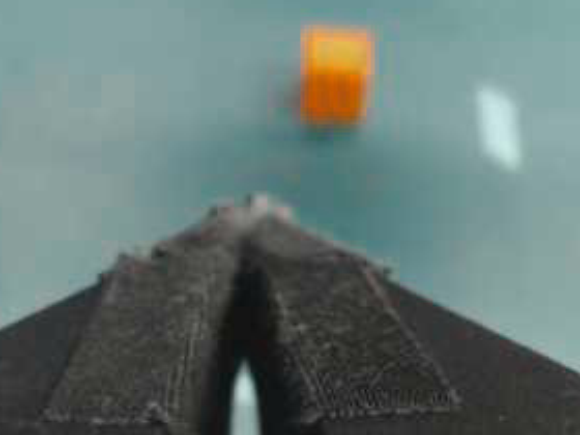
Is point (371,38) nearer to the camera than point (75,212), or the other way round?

point (75,212)

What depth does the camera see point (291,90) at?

525 mm

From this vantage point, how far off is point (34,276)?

449 mm

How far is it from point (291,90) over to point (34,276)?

137 mm

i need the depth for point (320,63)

500 mm

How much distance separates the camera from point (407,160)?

503 mm

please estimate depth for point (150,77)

524 mm

